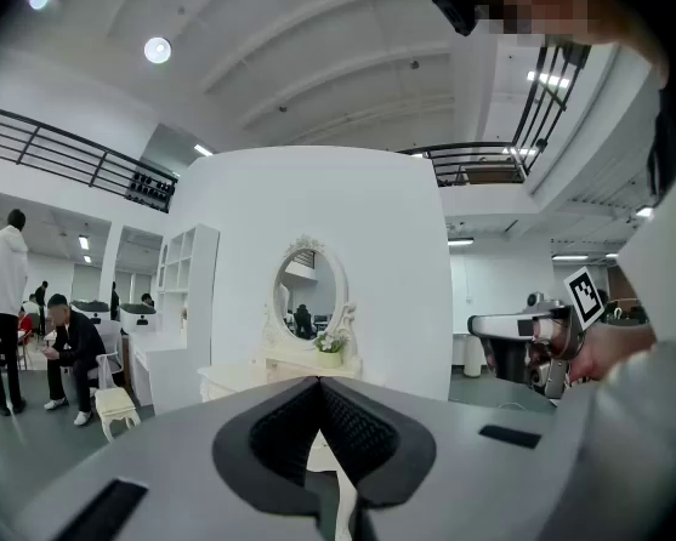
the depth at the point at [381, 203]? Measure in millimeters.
1071 mm.
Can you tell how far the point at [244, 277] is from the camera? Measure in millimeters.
1376 mm.
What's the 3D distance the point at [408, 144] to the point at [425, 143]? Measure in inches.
16.8 in.
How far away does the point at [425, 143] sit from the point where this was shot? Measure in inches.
156.8 in.
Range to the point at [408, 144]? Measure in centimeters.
412.6 cm.
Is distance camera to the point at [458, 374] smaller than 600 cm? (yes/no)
Yes.
